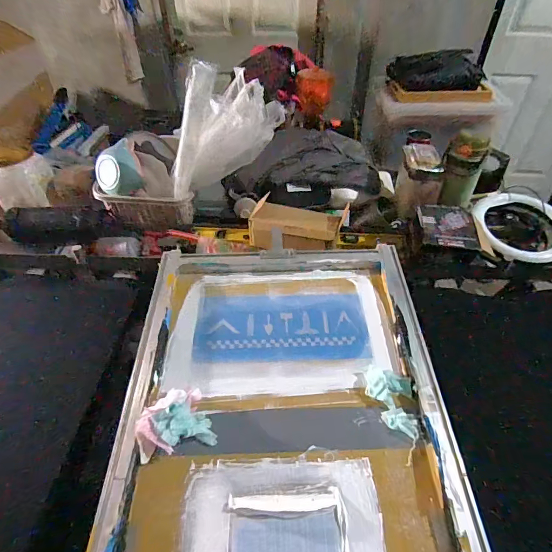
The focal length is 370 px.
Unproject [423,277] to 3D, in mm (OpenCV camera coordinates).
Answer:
(397, 4, 999)

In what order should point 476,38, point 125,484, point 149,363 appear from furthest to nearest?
point 476,38 → point 149,363 → point 125,484

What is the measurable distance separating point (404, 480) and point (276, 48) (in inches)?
49.46

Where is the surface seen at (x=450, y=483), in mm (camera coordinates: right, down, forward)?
(253, 301, 539)

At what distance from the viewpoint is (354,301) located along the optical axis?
785 millimetres

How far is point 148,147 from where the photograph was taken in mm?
1062

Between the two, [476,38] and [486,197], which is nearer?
[486,197]

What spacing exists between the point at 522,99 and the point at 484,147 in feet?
5.358

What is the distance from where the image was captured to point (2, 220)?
3.683ft

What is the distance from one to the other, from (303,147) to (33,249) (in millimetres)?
874

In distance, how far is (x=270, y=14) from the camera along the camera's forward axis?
6.474ft

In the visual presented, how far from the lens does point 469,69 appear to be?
4.197 ft

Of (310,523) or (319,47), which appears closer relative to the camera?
(310,523)

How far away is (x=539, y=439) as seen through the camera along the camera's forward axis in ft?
2.492

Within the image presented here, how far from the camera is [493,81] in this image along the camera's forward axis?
2.060 m

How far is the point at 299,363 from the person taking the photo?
0.700 metres

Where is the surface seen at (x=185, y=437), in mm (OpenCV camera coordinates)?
(-145, 258, 596)

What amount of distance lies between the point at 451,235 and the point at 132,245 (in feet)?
2.779

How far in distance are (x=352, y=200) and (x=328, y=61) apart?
4.435 feet

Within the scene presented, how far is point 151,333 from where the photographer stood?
0.723m

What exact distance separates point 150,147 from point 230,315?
0.598 metres

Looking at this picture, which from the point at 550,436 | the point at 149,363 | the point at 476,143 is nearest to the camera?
the point at 149,363

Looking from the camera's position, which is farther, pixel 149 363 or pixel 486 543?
pixel 149 363
